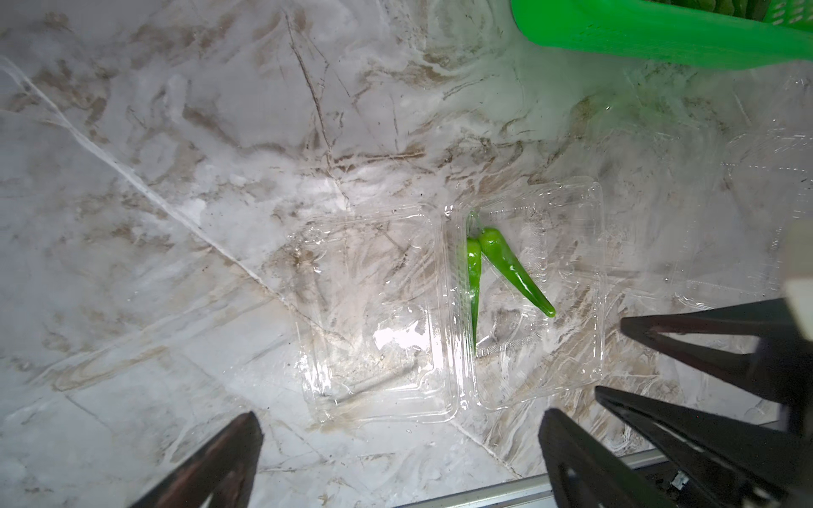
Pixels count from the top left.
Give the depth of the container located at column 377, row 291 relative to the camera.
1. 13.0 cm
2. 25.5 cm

2

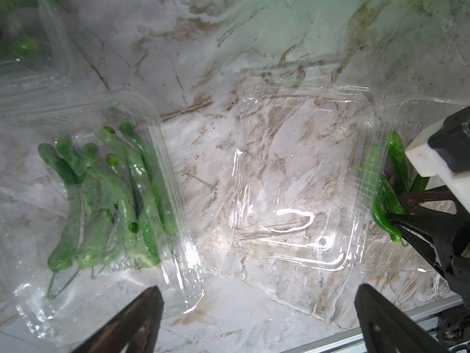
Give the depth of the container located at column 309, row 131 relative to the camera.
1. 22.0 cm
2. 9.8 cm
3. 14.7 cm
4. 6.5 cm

1

